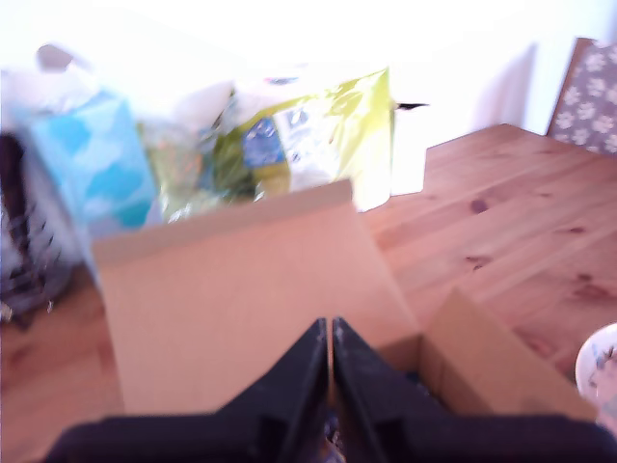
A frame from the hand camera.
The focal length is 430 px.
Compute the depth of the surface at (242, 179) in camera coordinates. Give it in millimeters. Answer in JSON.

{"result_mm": 577}

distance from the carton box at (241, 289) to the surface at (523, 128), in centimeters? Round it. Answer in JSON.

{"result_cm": 80}

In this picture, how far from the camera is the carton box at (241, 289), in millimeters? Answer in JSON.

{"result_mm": 354}

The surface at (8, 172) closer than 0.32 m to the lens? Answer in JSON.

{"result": false}

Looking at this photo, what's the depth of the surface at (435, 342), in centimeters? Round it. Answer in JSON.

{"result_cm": 35}

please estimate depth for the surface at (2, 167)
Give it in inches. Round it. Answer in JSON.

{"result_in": 19}

